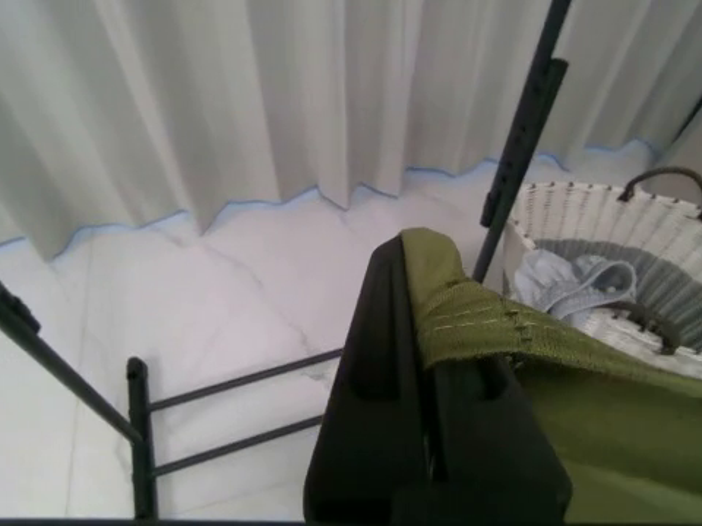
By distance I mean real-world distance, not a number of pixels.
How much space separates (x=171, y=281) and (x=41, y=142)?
17.77 inches

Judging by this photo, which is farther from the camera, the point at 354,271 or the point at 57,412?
the point at 354,271

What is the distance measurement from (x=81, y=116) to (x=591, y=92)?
140.4cm

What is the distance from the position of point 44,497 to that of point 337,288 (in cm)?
76.9

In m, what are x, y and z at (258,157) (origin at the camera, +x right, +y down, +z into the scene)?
(-0.255, -0.294, 1.324)

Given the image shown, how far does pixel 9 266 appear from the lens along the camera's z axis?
4.278 feet

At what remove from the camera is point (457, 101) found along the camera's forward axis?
4.389 ft

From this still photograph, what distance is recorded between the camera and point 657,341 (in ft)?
2.17

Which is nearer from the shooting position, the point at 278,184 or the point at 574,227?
the point at 574,227

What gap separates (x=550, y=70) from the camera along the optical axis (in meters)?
0.58

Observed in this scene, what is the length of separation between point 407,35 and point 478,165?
0.59 m

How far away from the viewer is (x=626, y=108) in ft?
5.03

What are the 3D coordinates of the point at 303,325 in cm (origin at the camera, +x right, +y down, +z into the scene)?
(-11.7, 15.8, 120.0)

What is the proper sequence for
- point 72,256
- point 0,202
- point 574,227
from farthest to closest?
point 72,256
point 0,202
point 574,227

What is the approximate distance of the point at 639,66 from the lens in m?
1.41

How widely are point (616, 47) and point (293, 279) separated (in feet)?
3.66

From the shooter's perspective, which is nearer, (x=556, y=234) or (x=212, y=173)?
(x=556, y=234)

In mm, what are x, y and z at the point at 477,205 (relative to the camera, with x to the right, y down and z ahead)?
(401, -181, 1478)

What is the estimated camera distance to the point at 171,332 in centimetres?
118.4

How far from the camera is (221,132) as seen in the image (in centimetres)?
125.1

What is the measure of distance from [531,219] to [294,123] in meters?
0.69

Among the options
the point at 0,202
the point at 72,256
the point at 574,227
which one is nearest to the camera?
the point at 574,227

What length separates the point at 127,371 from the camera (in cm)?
107.1
